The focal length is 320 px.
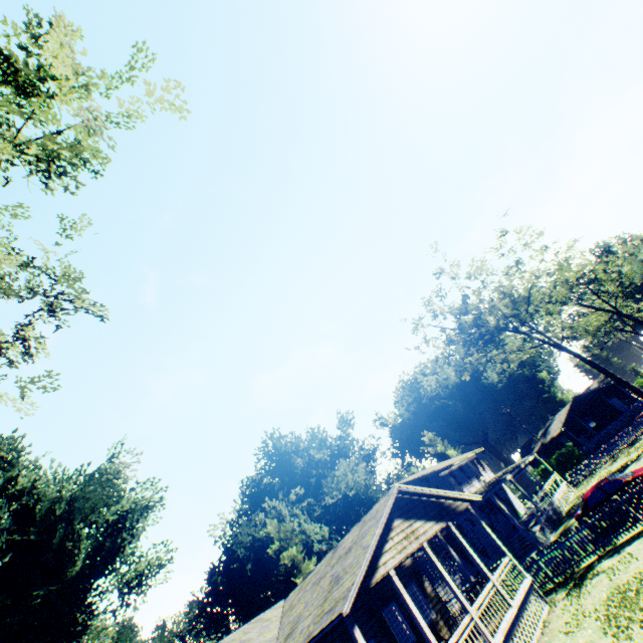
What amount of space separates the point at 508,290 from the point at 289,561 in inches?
1404

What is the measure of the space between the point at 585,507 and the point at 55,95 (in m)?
27.8

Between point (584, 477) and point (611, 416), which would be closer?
point (584, 477)

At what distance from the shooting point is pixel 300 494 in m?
45.5

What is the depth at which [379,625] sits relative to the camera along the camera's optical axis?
1341cm

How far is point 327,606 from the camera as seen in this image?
1024 cm

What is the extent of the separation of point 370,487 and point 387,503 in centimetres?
3280

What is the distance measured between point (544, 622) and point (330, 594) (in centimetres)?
938

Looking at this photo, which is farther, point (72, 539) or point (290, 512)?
point (290, 512)

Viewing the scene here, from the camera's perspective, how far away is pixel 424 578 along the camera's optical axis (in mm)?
17781

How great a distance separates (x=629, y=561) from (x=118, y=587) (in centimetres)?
4206

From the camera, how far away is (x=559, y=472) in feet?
156

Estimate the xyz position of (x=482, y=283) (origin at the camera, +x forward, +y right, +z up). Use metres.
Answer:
(31.44, 15.77, 3.68)

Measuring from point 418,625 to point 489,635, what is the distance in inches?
123

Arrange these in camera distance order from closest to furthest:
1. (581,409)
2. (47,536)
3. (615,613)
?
(615,613) → (47,536) → (581,409)

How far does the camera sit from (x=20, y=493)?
29234 millimetres

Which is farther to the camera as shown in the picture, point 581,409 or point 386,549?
point 581,409

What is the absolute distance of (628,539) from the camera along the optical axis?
13773mm

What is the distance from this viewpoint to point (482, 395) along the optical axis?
7425 centimetres

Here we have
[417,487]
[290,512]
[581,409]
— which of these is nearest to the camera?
[417,487]

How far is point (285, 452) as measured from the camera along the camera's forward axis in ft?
167

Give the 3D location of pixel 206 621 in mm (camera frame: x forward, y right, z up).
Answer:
(39938, -14290, -37254)

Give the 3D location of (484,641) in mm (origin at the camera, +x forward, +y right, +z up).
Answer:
(12180, 6185, -12123)
